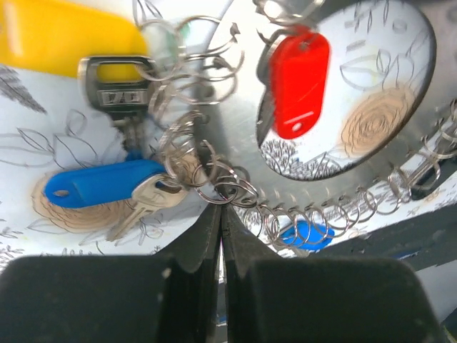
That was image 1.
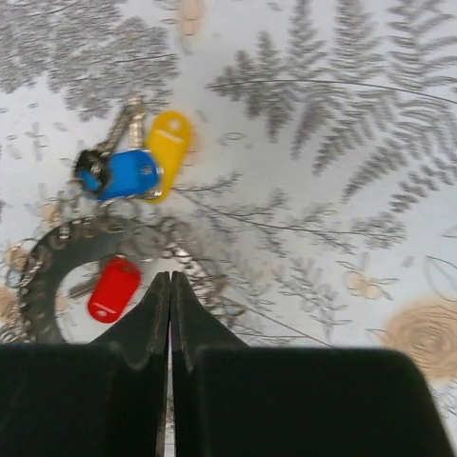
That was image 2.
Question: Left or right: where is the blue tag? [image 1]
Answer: left

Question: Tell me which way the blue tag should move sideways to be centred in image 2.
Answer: right

